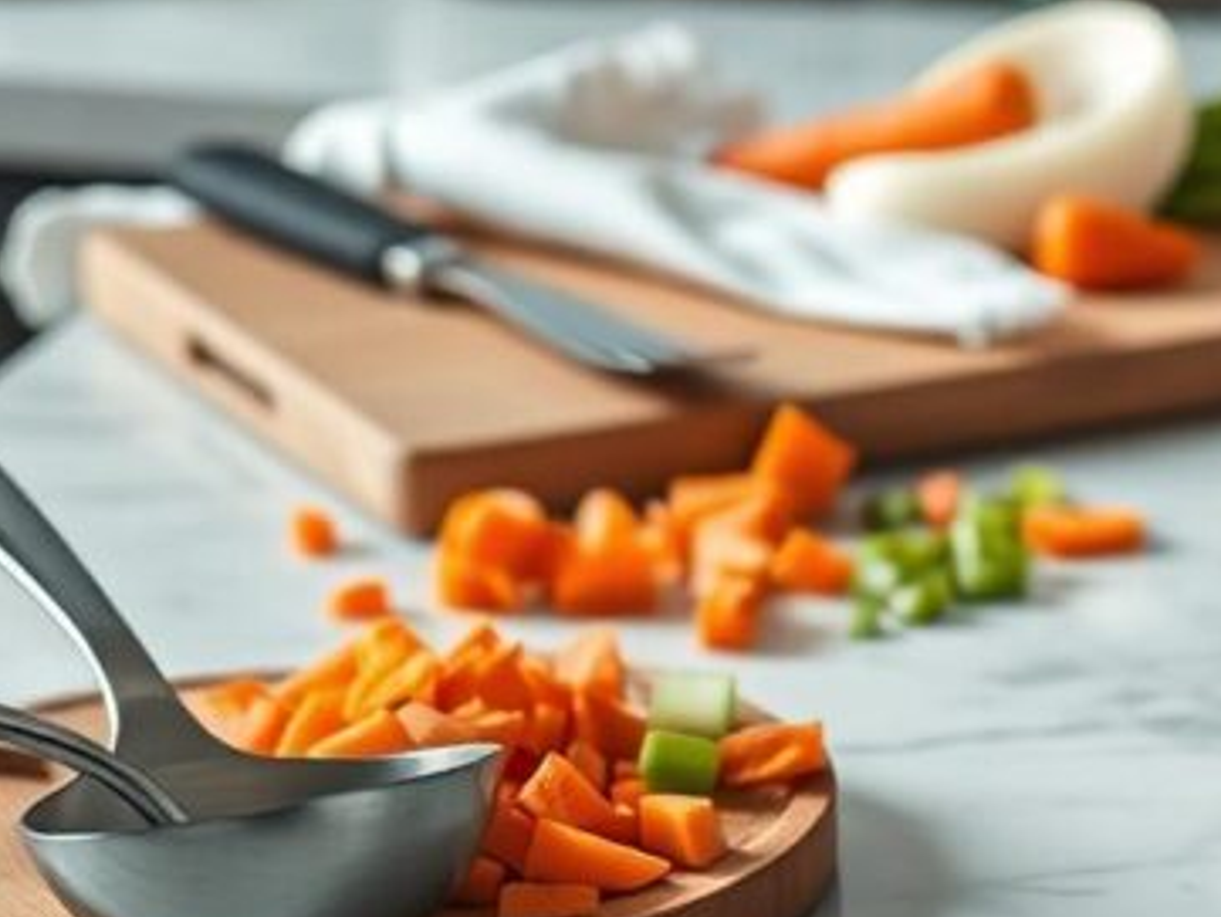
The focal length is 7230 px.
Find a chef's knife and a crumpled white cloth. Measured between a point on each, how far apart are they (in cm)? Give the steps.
Chef's knife: at (417, 258), depth ≈ 178.6 cm
Crumpled white cloth: at (603, 191), depth ≈ 181.7 cm
Offset in the image plane ≈ 4.6 cm
Depth offset = 181.7 − 178.6 = 3.1 cm
Distance = √(offset in the image plane² + depth offset²) = √(4.6² + 3.1²) = 5.5 cm
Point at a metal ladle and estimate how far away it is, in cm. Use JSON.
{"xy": [228, 803], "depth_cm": 145.5}
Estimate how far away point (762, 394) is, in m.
1.727
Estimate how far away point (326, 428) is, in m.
1.713
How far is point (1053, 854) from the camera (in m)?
1.532
